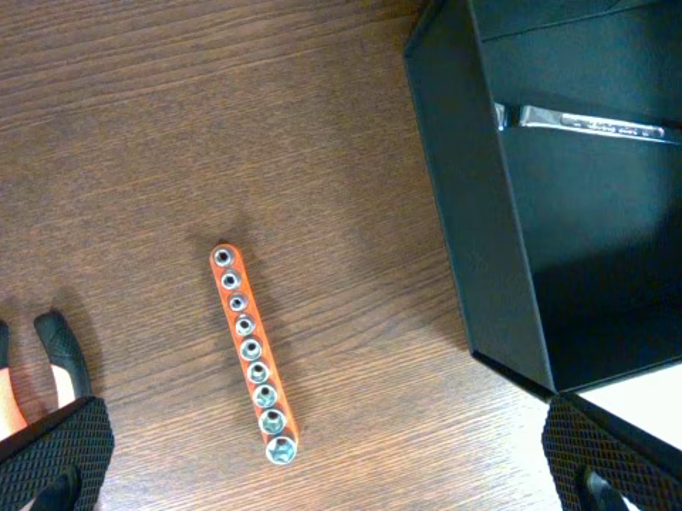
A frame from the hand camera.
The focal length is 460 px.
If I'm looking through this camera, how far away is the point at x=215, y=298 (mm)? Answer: Approximately 256 mm.
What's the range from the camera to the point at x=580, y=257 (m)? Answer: Around 0.277 m.
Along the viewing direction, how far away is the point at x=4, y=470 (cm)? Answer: That's 6.4 cm.
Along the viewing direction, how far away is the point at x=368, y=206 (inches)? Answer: 10.4 in.
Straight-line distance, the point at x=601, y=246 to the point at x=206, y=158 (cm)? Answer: roughly 23.7 cm
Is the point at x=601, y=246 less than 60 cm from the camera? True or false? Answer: True.
